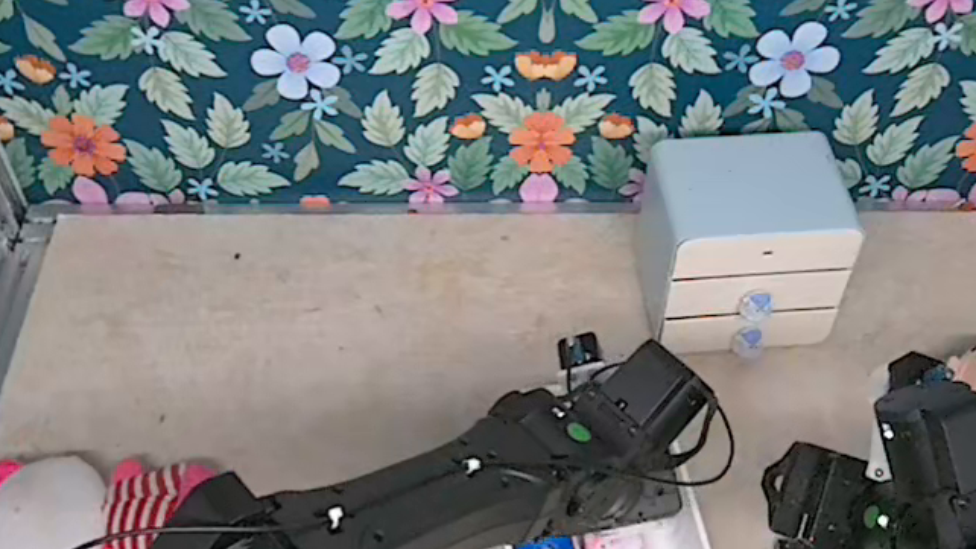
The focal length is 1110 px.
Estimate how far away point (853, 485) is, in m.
0.75
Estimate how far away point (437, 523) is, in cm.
56.9
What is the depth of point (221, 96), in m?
1.15
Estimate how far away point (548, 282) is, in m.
1.17
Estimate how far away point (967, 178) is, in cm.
124.6
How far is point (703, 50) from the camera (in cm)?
111.7
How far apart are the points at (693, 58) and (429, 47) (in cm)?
26.6
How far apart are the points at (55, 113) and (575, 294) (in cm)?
57.6
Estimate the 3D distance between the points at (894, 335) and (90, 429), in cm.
80.2
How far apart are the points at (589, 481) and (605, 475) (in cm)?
1.4
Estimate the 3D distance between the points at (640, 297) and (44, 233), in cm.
65.1
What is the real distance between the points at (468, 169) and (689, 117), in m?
0.24
